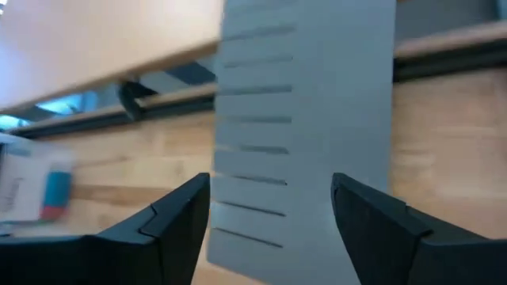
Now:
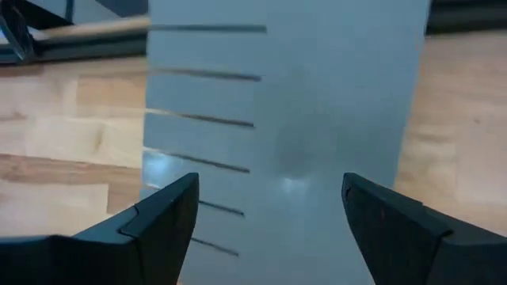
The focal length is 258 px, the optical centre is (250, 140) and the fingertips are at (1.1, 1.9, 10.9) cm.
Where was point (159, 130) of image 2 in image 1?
[225, 159]
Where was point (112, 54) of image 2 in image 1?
[189, 111]
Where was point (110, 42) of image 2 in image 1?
[188, 103]
